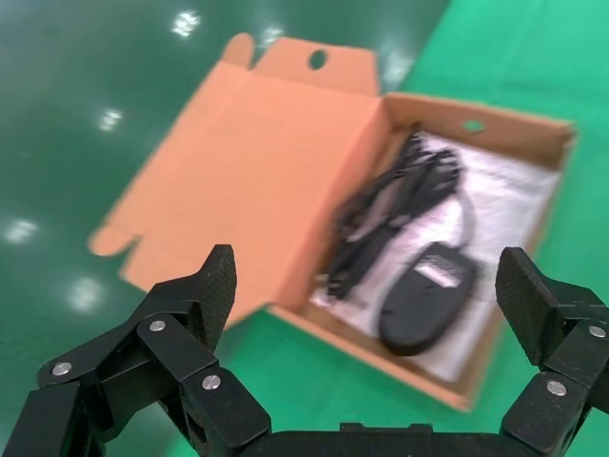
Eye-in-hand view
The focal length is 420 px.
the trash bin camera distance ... trash bin not visible
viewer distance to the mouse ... 33.7 cm
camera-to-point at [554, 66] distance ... 38.0 cm
